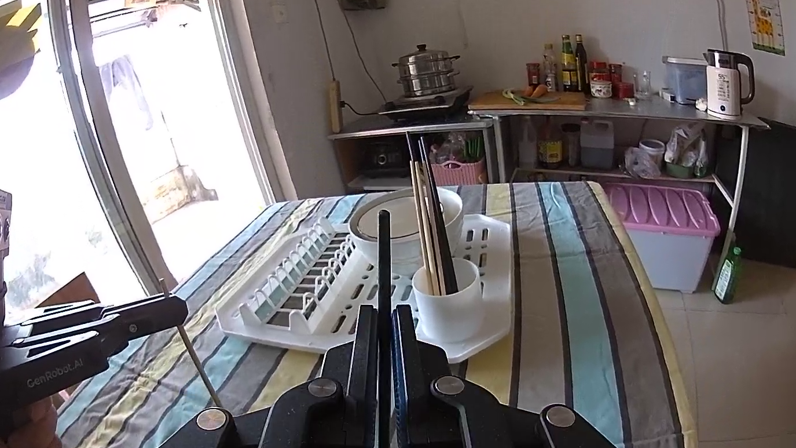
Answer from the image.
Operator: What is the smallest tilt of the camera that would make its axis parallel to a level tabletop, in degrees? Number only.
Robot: 27
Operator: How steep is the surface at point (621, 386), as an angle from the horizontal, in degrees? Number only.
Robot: 0
